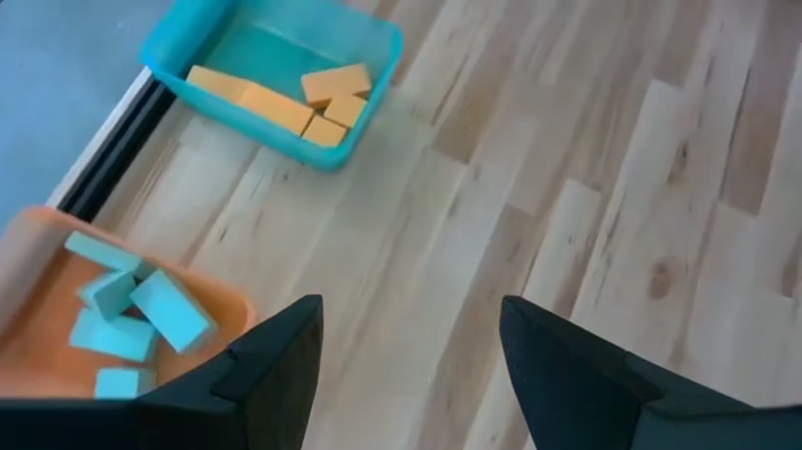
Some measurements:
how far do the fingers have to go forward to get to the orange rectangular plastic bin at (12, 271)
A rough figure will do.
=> About 189 millimetres.
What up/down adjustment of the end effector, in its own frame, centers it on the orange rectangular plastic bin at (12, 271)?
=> Down: 71 millimetres.
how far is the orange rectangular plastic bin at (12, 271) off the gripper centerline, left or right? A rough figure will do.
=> Left: 281 millimetres.
